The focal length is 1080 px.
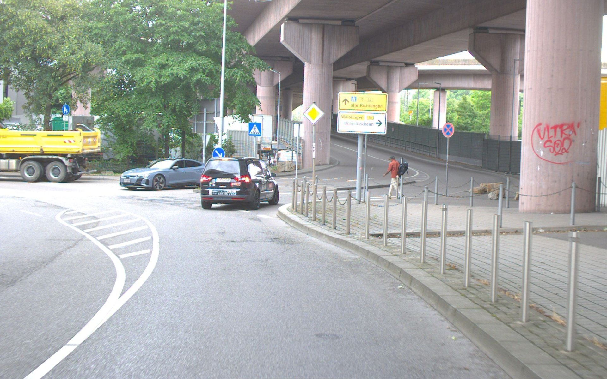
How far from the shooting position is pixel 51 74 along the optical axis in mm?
61024

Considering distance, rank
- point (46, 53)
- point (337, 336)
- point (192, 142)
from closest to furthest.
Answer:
point (337, 336)
point (46, 53)
point (192, 142)

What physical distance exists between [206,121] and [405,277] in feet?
159

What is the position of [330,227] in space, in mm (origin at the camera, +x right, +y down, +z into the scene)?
(632, 929, 23919)

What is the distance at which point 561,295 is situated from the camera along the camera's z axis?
1282 centimetres

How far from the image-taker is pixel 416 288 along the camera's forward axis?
14.0m

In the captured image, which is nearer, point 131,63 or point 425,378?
point 425,378

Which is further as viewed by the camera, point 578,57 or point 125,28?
point 125,28

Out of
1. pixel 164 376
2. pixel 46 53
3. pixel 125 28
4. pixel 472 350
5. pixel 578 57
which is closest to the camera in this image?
pixel 164 376

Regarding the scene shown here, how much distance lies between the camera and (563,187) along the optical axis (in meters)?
27.9

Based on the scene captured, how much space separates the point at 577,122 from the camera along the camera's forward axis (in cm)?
2784

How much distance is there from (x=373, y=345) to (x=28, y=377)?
3.15 m

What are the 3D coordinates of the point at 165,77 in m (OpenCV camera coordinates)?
(-7.53, -5.94, 59.79)

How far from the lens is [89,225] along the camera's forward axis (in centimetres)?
2625

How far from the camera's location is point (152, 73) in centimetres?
6017

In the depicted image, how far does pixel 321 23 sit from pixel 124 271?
201ft

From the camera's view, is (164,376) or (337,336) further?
(337,336)

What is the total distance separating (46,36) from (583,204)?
42937 mm

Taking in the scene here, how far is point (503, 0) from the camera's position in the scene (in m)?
72.2

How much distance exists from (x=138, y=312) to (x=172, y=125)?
61706 mm

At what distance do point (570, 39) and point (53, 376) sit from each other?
22.3 meters

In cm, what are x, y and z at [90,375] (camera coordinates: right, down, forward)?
(-157, 140, 807)

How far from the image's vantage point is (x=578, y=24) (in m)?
27.8
